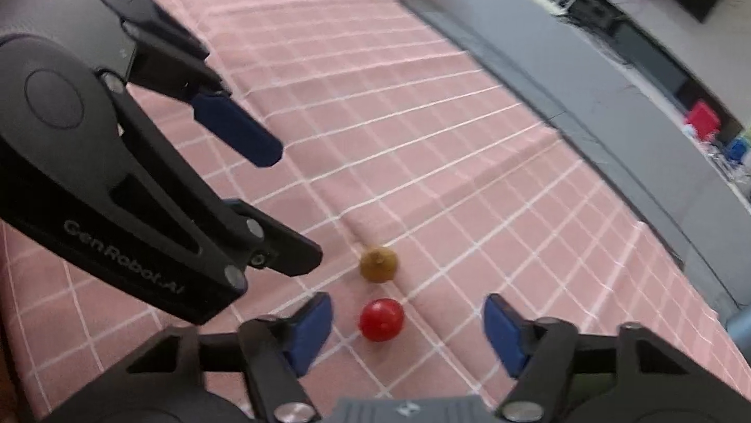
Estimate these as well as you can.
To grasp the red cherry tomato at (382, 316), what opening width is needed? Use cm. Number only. 2.7
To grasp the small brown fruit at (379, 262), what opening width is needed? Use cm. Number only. 2.5
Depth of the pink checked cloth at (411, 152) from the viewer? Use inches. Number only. 14.0
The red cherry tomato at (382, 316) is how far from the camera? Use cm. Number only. 22.2
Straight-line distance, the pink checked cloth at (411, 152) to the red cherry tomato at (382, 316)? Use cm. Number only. 17.7
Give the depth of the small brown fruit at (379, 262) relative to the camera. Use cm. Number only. 24.5
